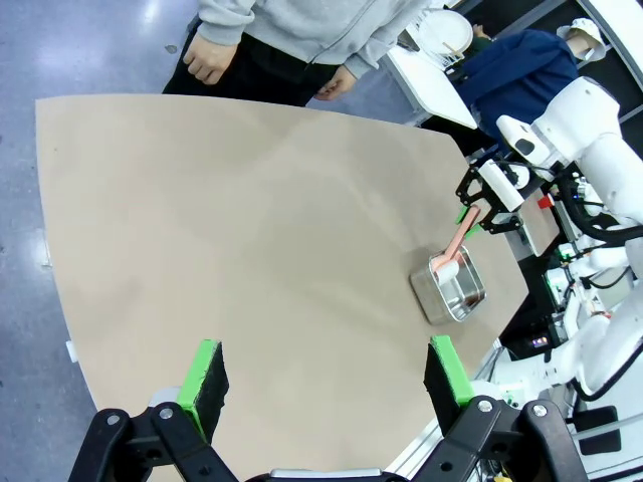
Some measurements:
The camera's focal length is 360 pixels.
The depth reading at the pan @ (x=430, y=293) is 602 mm.
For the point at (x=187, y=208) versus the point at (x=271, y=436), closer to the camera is the point at (x=271, y=436).
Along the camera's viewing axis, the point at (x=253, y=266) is 439 mm out.
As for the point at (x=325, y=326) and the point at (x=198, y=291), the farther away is the point at (x=325, y=326).
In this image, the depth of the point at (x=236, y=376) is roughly 364 mm.
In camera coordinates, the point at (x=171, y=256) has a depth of 373 mm.
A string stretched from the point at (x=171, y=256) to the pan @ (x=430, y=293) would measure 424 mm.
